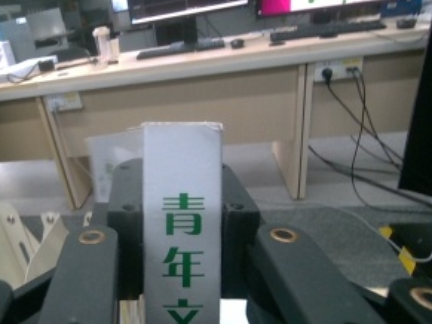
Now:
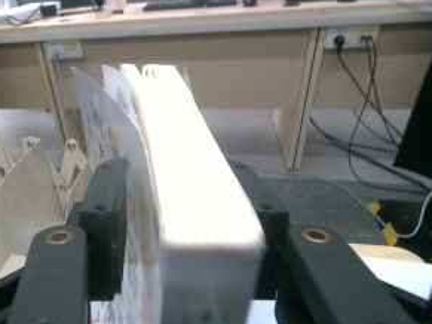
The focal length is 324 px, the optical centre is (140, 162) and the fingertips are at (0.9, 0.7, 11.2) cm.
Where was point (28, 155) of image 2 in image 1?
[51, 233]
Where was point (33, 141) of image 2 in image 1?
[52, 218]
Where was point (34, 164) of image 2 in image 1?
[56, 240]
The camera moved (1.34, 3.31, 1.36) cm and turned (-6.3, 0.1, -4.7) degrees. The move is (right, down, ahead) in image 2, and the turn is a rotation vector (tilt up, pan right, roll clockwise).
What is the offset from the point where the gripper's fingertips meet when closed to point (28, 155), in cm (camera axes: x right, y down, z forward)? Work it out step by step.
In image 1: (51, 233)
Lens distortion: small
With the camera's turn undone = (51, 233) rotated by (6.3, -0.1, 4.7) degrees = (48, 189)
Parallax in y = 189 - 155 = 34 px
Pixels from centre = 189 - 162 = 27 px
Depth = (focal length * move down - pixels from centre * move ahead) / parallax = (324 * 3.31 - 27 * 1.36) / 34 = (1072.44 - 36.72) / 34 = 1035.72 / 34 = 30.5 cm
Right of the camera = (x - centre x) * depth / focal length = (28 - 140) * 30.5 / 324 = -10.5 cm
Down from the camera = (y - centre y) * depth / focal length = (155 - 162) * 30.5 / 324 = -0.7 cm
Offset = (right, down, depth) - fingertips = (-10.5, -0.7, 30.5) - (0.9, 0.7, 11.2) = (-11.4, -1.4, 19.3) cm
Between the fingers? no
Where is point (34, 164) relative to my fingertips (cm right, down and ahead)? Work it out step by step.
In image 1: (56, 240)
Lens distortion: small
With the camera's turn undone = (56, 240) rotated by (6.3, -0.1, 4.7) degrees = (52, 196)
Parallax in y = 196 - 164 = 32 px
Pixels from centre = 196 - 162 = 34 px
Depth = (focal length * move down - pixels from centre * move ahead) / parallax = (324 * 3.31 - 34 * 1.36) / 32 = (1072.44 - 46.24) / 32 = 1026.2 / 32 = 32.1 cm
Right of the camera = (x - centre x) * depth / focal length = (34 - 140) * 32.1 / 324 = -10.5 cm
Down from the camera = (y - centre y) * depth / focal length = (164 - 162) * 32.1 / 324 = 0.2 cm
Offset = (right, down, depth) - fingertips = (-10.5, 0.2, 32.1) - (0.9, 0.7, 11.2) = (-11.4, -0.5, 20.9) cm
Between the fingers? no
